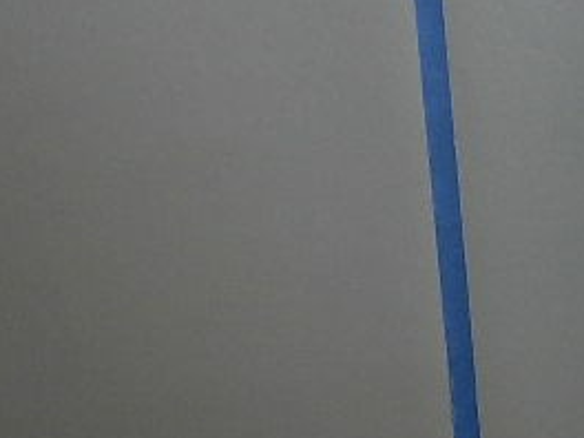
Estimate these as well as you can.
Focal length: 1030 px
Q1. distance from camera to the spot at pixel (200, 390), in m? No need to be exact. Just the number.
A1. 0.37

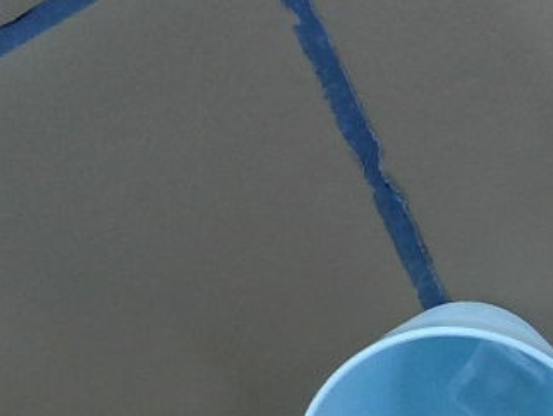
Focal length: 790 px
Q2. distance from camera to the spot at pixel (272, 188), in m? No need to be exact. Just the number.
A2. 0.27

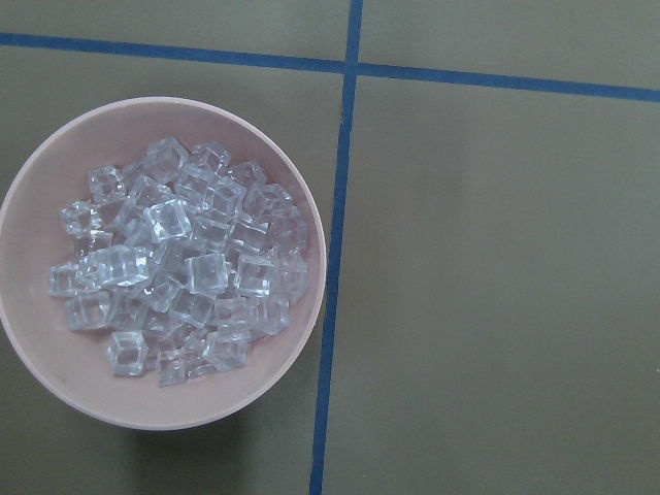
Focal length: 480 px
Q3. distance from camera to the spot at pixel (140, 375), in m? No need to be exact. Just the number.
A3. 0.33

